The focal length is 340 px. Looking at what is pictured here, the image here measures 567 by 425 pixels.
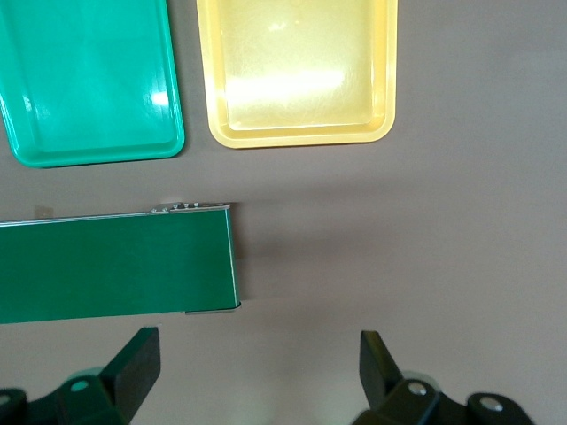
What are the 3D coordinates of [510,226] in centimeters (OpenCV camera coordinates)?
(36.8, 2.0, 55.6)

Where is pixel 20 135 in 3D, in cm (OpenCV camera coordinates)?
(-38.9, -11.6, 49.8)

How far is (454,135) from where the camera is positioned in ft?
1.71

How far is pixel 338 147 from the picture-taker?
522 mm

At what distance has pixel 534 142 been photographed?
52.5cm

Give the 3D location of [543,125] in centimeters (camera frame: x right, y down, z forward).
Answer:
(39.4, -13.6, 51.9)

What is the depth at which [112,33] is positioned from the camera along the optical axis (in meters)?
0.48

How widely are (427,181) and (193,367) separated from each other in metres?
0.51

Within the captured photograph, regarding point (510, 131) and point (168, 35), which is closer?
point (168, 35)

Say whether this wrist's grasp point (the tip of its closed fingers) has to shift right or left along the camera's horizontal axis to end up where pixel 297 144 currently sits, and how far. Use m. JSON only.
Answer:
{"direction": "right", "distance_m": 0.028}

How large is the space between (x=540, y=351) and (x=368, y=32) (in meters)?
0.62

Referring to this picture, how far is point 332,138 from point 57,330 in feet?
1.87

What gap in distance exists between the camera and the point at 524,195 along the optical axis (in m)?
0.55

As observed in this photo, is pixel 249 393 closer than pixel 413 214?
No

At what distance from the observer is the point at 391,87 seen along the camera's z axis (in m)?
0.48

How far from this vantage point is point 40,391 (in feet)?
2.03

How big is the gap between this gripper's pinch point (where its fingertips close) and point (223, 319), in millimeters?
453

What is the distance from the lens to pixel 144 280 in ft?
1.62

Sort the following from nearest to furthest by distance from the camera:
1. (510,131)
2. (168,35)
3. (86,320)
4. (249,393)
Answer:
(168,35), (510,131), (86,320), (249,393)

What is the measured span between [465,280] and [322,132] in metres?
0.35

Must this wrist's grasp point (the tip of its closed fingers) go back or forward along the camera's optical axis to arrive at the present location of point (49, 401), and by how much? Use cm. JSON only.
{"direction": "back", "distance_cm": 6.0}

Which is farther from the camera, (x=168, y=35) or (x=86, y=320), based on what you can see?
(x=86, y=320)

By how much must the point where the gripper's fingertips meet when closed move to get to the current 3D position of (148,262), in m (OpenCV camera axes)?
(-0.186, 0.010, 0.326)

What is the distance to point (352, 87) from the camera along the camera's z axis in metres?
0.50

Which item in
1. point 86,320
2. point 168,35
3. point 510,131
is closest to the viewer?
point 168,35

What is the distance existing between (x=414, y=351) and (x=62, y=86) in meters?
0.71

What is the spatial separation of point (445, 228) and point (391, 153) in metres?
0.15
